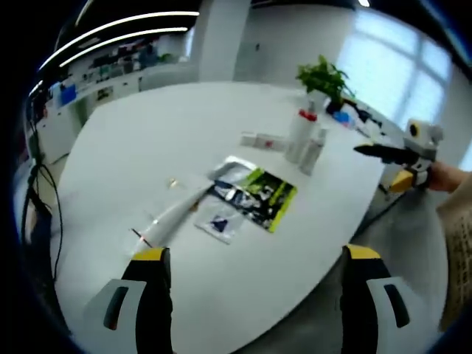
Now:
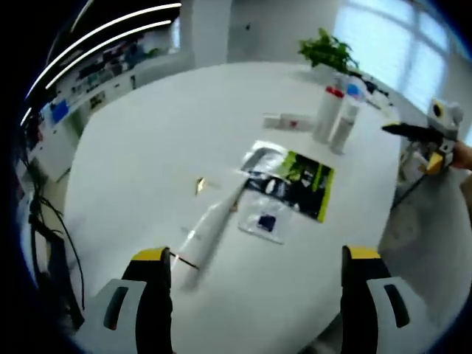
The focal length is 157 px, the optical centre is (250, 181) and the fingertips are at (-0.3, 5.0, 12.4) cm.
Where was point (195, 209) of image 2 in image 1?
[161, 203]
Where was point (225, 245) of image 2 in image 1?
[180, 237]
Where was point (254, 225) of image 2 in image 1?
[208, 224]
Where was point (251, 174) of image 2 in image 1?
[216, 182]
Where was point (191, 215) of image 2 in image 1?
[156, 206]
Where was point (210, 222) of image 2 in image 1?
[170, 215]
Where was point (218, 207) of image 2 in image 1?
[179, 205]
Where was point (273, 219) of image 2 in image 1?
[225, 222]
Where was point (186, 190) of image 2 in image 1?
[158, 186]
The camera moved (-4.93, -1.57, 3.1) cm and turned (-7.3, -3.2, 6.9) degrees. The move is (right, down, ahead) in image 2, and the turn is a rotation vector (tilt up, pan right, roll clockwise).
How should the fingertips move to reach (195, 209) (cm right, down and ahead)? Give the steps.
Same point in image 1: (161, 203)
Lens distortion: too large to triangulate
Depth by eye ≈ 18.8 cm
Right of the camera ≈ -7.0 cm
Down from the camera ≈ 3.6 cm
From the fingertips = (right, down, depth) − fingertips = (-7.0, 3.6, 18.8) − (-0.3, 5.0, 12.4) = (-6.7, -1.4, 6.4) cm
Between the fingers? no
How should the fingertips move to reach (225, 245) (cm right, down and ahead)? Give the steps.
Same point in image 1: (180, 237)
Lens distortion: too large to triangulate
Depth by eye ≈ 18.1 cm
Right of the camera ≈ -3.2 cm
Down from the camera ≈ 8.0 cm
From the fingertips = (right, down, depth) − fingertips = (-3.2, 8.0, 18.1) − (-0.3, 5.0, 12.4) = (-2.9, 3.0, 5.7) cm
Between the fingers? no
